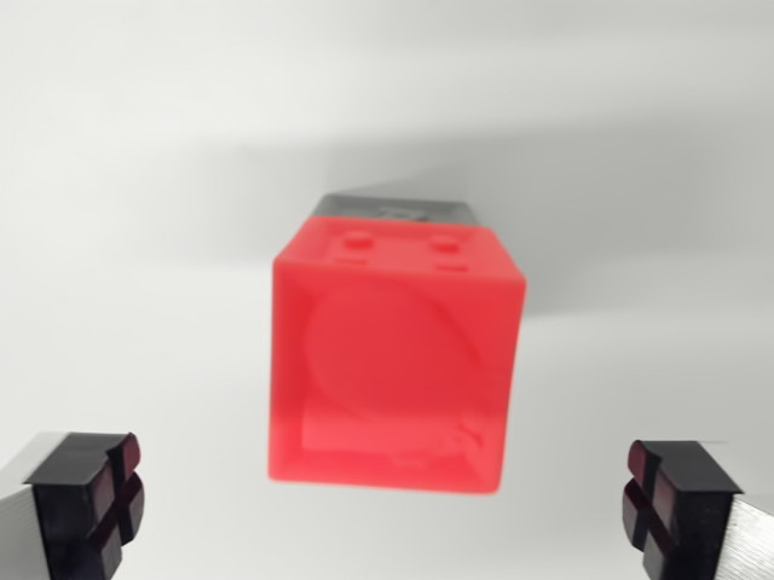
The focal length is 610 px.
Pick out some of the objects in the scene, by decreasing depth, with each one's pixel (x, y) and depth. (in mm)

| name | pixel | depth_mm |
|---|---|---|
| gray box | [331, 204] | 225 |
| red plastic cube | [394, 342] | 136 |

